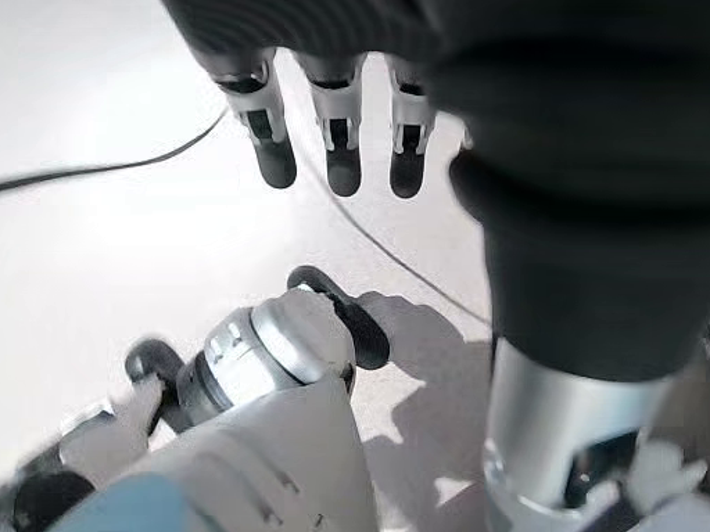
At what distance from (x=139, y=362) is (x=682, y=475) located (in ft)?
2.54

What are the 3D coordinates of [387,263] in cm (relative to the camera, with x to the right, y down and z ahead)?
(4.8, -0.3, 64.0)

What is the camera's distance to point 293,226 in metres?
0.65

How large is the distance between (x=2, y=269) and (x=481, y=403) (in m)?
0.76

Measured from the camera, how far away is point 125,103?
65.6 cm

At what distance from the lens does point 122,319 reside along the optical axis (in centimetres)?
66.1

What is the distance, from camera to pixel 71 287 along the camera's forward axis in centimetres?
66.5

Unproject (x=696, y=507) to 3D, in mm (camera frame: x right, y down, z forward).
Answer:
(433, 307, 510)

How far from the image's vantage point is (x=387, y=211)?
0.64m

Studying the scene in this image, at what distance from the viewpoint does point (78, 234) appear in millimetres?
662

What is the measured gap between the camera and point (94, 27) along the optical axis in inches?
25.83

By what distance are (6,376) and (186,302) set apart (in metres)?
0.31

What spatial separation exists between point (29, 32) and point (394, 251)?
1.987 feet

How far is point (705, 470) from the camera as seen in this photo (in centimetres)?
55.3

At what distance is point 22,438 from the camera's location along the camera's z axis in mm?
675

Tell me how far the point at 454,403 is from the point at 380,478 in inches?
6.93

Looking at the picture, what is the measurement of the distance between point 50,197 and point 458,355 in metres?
0.66

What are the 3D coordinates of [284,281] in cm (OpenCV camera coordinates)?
(-10.7, 2.5, 64.8)
